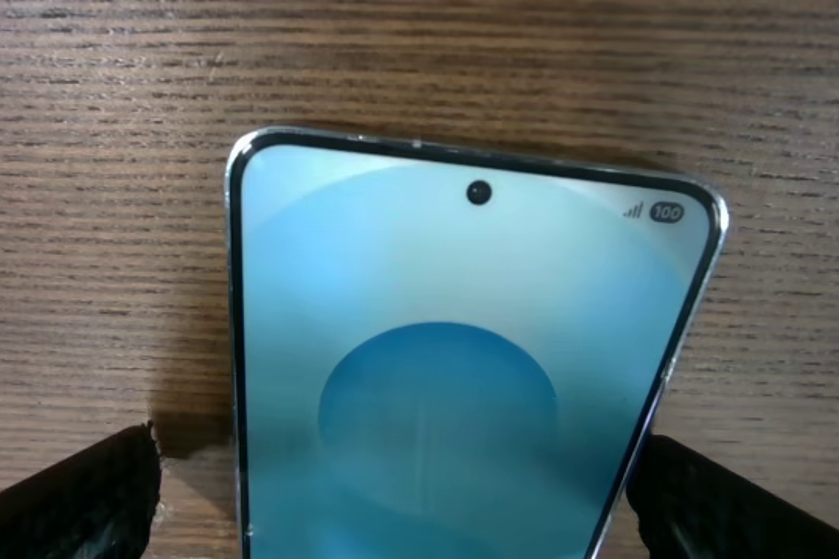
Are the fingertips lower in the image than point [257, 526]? no
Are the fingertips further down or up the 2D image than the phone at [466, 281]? down
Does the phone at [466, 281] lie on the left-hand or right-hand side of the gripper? right
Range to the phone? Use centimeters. 7.7
